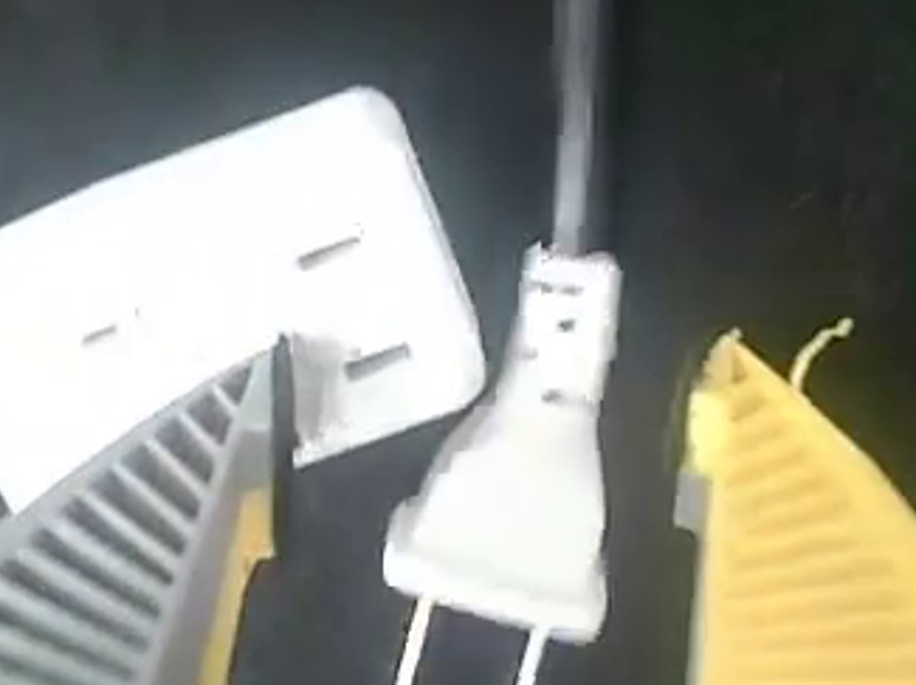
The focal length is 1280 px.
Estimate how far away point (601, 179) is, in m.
0.142
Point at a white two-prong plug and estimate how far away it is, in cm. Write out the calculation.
Location: (497, 537)
Opposite edges: (424, 487), (601, 495)
Size in pixels = √((601 - 424)² + (495 - 487)²) = 177 px
True size ≈ 1.9 cm
Distance from the camera = focal length × true size / size in pixels = 1280 × 1.9 / 177 = 13.7 cm
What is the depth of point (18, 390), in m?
0.133
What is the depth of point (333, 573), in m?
0.149
